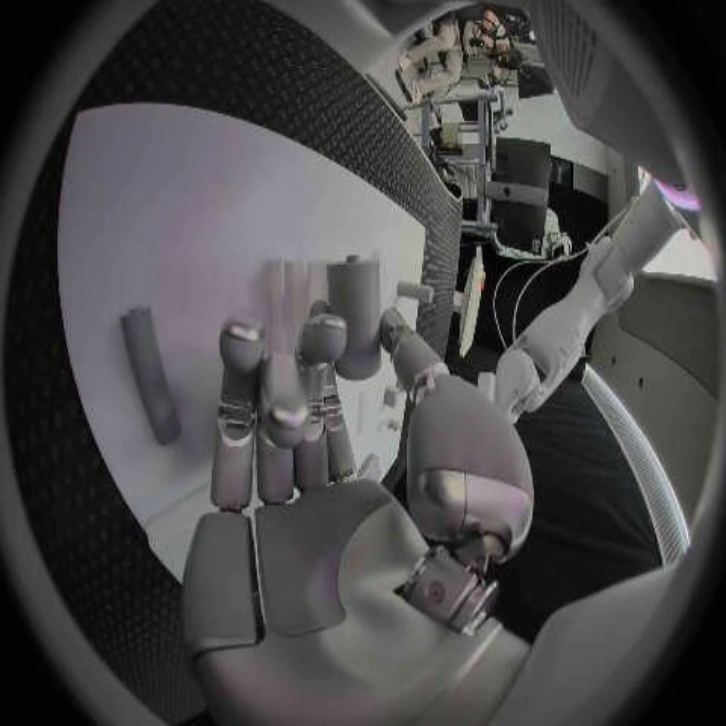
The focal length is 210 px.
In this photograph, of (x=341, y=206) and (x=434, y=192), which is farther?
(x=434, y=192)

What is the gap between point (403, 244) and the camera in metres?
0.237

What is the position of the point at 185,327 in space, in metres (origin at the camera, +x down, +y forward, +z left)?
(-0.014, 0.077, 0.085)

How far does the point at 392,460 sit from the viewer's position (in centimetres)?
40.5

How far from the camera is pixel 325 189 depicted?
12.7cm

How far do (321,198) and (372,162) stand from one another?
85 mm

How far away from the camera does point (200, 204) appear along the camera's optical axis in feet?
0.224

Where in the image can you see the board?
[182, 212]

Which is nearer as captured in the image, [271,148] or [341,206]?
[271,148]

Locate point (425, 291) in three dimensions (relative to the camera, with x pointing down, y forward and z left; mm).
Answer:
(-64, 216, -76)

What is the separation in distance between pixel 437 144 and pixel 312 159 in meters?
1.261

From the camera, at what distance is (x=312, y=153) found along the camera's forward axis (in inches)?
4.30

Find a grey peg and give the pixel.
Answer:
[145, 394]

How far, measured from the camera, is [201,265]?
3.06 inches

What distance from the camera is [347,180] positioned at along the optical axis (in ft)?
0.458

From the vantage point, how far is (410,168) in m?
0.225

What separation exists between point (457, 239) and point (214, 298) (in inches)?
24.61

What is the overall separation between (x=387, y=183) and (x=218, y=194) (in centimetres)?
18.1

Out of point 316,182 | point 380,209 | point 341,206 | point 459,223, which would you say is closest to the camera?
point 316,182
